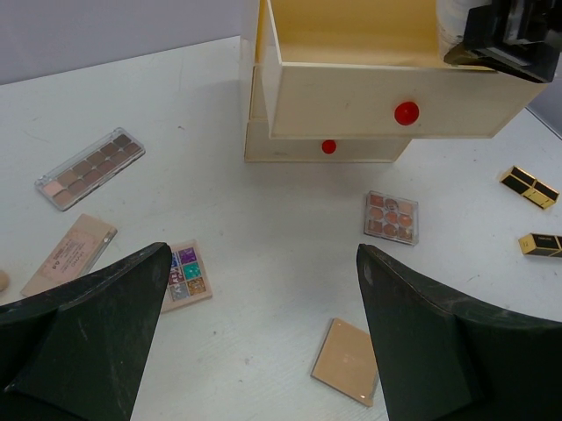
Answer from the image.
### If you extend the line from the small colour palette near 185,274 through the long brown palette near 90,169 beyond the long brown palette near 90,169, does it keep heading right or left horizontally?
left

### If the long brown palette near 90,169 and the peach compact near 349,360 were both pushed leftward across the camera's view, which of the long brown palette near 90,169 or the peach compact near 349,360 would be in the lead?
the long brown palette

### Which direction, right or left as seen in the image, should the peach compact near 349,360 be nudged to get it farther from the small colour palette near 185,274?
right

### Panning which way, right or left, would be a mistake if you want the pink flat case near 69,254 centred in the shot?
right

